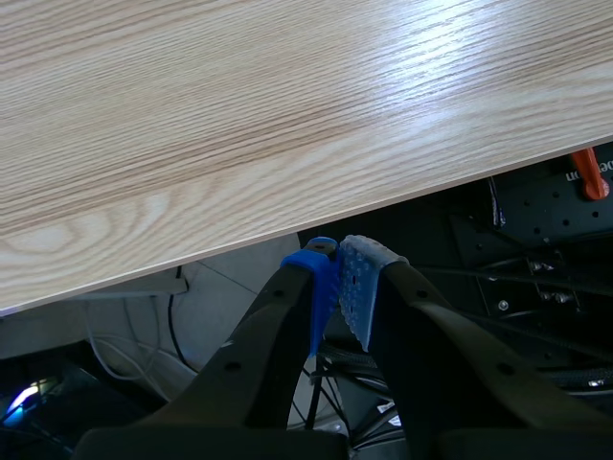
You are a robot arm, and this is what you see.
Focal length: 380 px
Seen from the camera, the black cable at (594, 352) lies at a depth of 0.318m.
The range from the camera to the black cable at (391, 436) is 0.369m.
